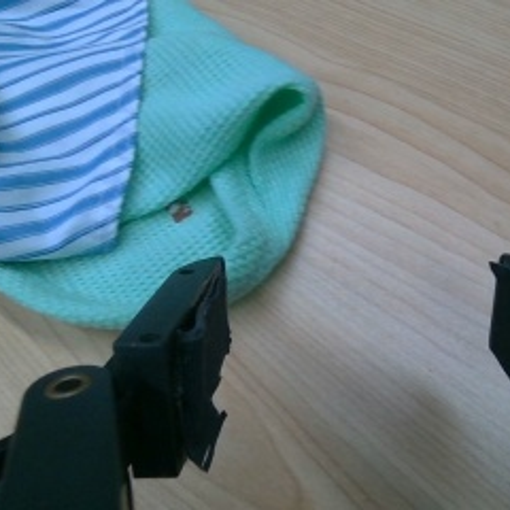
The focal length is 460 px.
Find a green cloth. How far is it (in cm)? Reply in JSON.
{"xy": [222, 173], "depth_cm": 14.9}
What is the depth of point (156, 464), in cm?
6.7
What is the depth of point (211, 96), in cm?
14.8
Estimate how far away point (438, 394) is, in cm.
12.5
